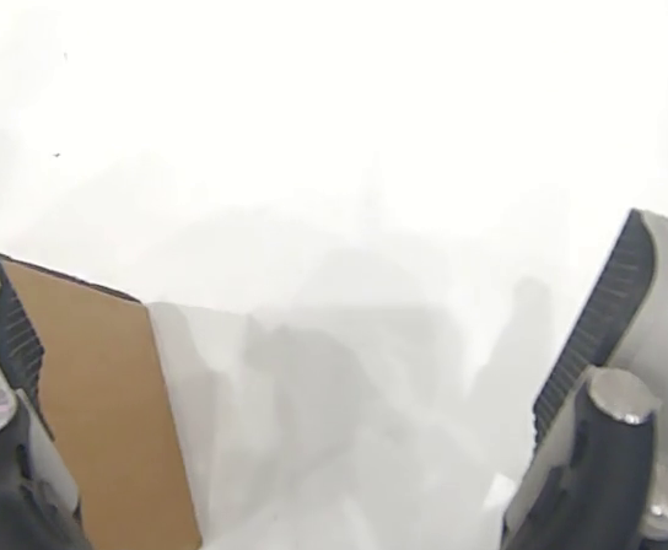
How far into the scene is point (146, 37), counting from the camera (cm)? Answer: 23.5
Need to know if point (182, 513) is further from the camera than point (384, 116). Answer: no
Of point (438, 400) and point (3, 296), which has the smaller depth? Answer: point (3, 296)
i need the depth for point (106, 58)
(Unit: cm) Answer: 23.6
need distance point (146, 37) to point (106, 58)
(Unit: cm) Answer: 2.0
